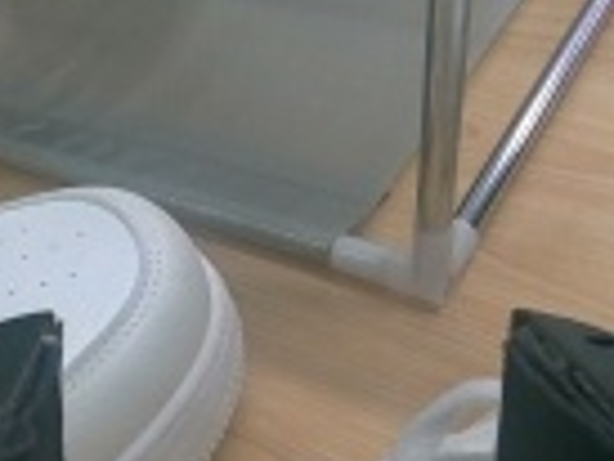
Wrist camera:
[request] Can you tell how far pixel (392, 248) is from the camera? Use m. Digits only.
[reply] 0.289
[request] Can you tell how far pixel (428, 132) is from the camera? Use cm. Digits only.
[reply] 24.9
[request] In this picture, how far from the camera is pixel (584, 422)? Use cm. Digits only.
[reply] 8.3
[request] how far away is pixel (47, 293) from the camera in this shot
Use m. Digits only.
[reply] 0.214
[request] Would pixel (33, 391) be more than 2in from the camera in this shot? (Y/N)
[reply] Y
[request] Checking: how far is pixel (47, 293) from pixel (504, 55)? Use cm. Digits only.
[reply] 22.2
